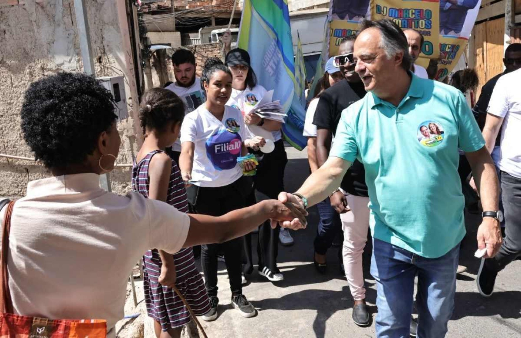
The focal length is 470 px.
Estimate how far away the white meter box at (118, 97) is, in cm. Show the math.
Edge pixels: (103, 76), (125, 119)
True span ≈ 33.3 cm
Span in the image = √((125 − 103)² + (119 − 76)²) = 48 px
Distance from the camera = focal length × true span ÷ span in the image = 470 × 33.3 ÷ 48 = 326.1 cm
